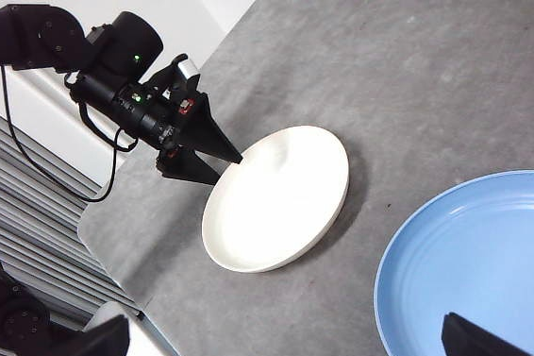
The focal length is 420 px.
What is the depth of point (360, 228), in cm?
42.5
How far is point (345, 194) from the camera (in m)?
0.44
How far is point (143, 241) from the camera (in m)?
0.62
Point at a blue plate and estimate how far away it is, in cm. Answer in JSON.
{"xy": [489, 252], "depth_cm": 33.9}
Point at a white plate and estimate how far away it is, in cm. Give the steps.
Pixel: (275, 202)
Edges: (215, 262), (338, 139)
Size in pixels = √((338 - 215)² + (262 - 139)²) = 174 px
True size ≈ 19.5 cm
Distance from the camera = focal length · true size / size in pixels = 420 · 19.5 / 174 = 47.1 cm
